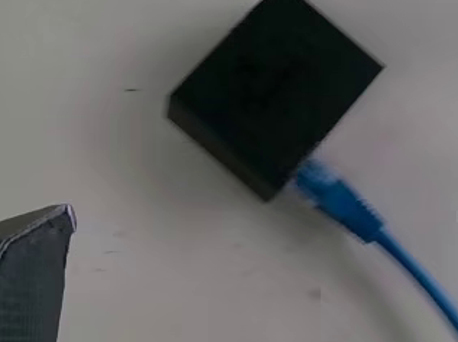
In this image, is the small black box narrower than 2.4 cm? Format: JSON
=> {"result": false}
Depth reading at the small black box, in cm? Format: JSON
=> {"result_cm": 17.7}
